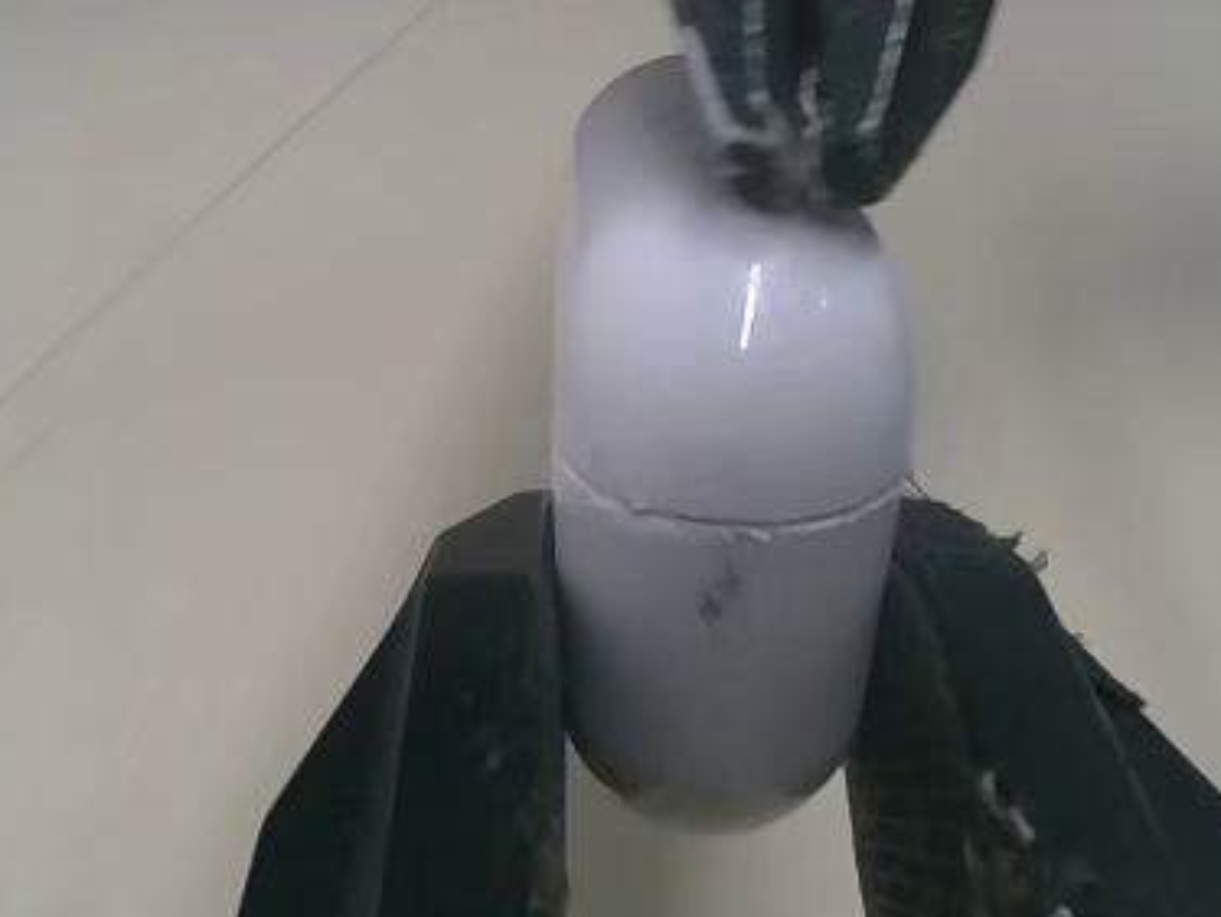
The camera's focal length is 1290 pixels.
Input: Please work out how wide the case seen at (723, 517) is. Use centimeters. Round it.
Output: about 2 cm
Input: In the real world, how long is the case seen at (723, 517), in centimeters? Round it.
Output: about 4 cm
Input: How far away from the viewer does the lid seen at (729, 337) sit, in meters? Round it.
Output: about 0.07 m
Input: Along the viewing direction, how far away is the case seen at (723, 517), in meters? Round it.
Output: about 0.07 m
